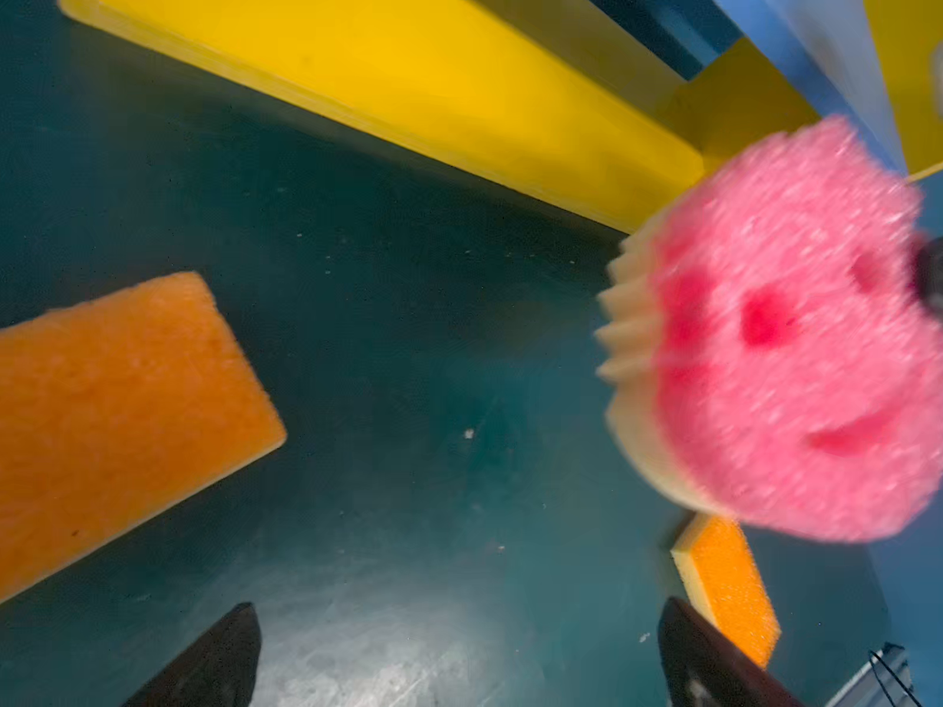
**To avoid a collision with the pink smiley sponge at column 782, row 369, should the gripper sidestep left or right?**
left

**Quick check: is the hand left or right of the orange sponge at column 72, row 420 in the frame?**
right

**Quick check: if the gripper pushes 0.9 centimetres straight ahead, do the fingertips go beyond the pink smiley sponge at column 782, row 369?**
no

